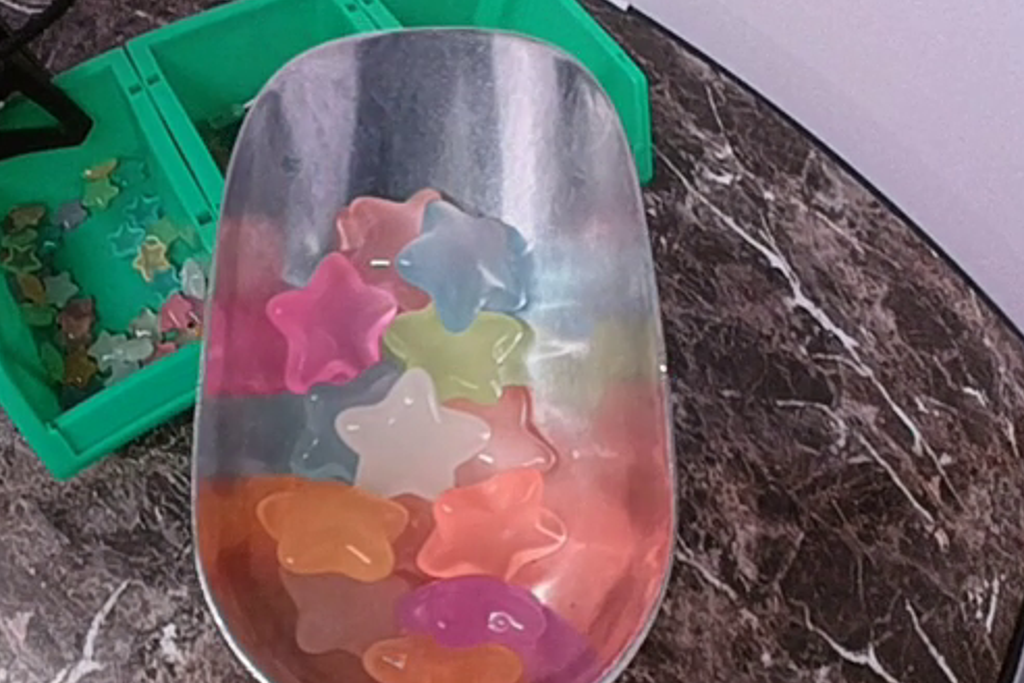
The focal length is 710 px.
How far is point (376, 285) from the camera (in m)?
0.097
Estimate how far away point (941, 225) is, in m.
0.464
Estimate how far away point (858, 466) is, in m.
0.387
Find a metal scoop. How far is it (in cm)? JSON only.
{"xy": [489, 119], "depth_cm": 10.0}
